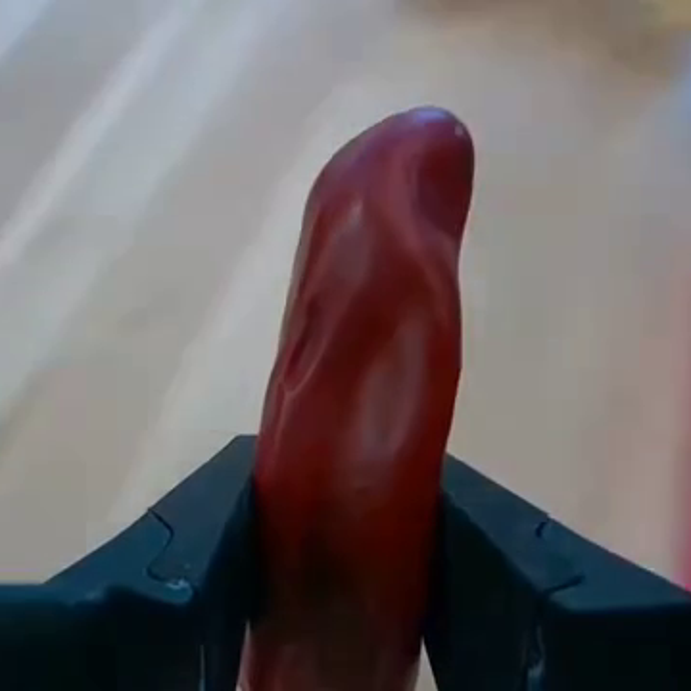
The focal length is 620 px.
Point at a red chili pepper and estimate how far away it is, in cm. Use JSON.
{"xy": [357, 411], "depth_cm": 8.1}
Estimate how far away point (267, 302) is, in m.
0.262
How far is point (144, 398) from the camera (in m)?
0.244
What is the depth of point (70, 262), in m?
0.255
